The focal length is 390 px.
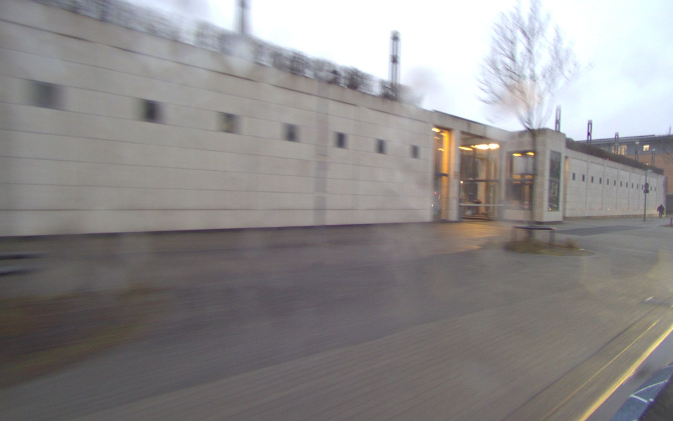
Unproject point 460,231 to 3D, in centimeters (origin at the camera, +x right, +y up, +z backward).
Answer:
(488, -81, -1523)

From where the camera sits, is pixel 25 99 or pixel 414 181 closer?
pixel 25 99

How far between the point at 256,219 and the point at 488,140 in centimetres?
1849

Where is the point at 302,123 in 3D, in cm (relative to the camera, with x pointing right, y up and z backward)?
(-125, 312, -1431)

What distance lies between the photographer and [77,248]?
8.27 meters

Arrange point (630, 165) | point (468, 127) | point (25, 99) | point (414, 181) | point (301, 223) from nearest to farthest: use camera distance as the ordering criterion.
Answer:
point (25, 99) < point (301, 223) < point (414, 181) < point (468, 127) < point (630, 165)

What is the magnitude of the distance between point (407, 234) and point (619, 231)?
1260 centimetres

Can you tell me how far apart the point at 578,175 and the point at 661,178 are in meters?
31.6

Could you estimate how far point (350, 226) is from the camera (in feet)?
50.7

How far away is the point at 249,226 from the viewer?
42.9 ft

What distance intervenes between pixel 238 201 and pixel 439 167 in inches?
463

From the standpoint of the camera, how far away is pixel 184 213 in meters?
11.6

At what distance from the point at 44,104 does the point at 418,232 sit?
11.8 metres

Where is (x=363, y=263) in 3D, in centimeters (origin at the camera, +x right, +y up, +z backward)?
(56, -105, -805)

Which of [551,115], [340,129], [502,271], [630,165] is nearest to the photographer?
[502,271]

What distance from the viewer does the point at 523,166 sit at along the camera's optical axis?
60.6ft

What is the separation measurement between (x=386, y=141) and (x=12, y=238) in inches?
523

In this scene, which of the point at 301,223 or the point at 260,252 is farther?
the point at 301,223

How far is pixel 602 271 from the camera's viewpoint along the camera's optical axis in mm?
8269

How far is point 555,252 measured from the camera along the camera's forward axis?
10.8m

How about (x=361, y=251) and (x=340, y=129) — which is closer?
(x=361, y=251)

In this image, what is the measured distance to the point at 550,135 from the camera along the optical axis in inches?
903

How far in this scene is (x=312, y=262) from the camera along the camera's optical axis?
25.3 feet
